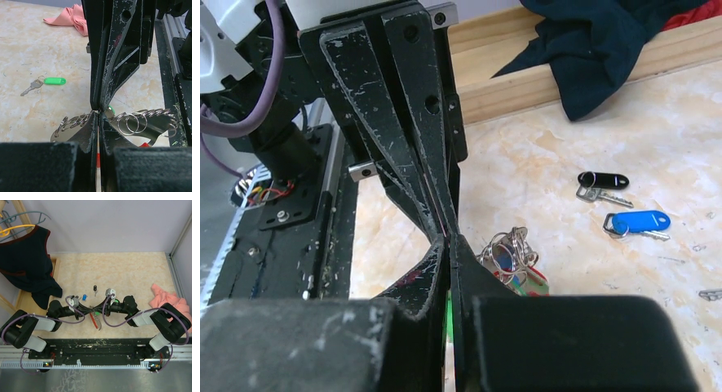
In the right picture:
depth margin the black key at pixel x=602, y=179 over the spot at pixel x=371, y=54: 18cm
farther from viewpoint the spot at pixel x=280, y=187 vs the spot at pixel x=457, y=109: the spot at pixel x=280, y=187
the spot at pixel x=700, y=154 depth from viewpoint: 32cm
